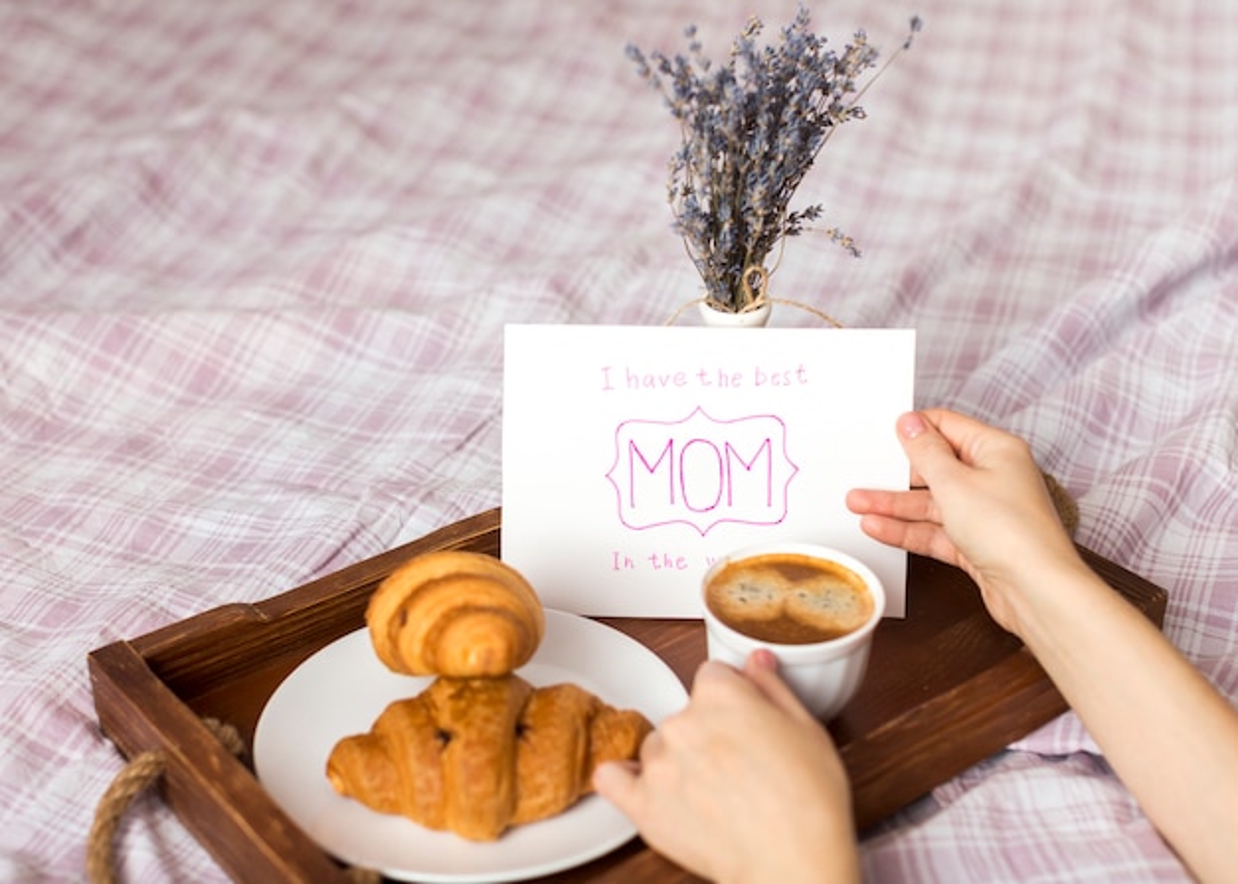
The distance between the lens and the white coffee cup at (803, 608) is 105 cm.
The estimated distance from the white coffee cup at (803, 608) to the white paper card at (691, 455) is 13 cm.
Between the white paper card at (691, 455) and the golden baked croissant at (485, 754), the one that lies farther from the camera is the white paper card.
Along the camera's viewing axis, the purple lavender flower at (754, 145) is 115 cm out.
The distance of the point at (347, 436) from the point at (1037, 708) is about 58 cm.
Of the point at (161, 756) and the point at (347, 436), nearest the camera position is the point at (161, 756).
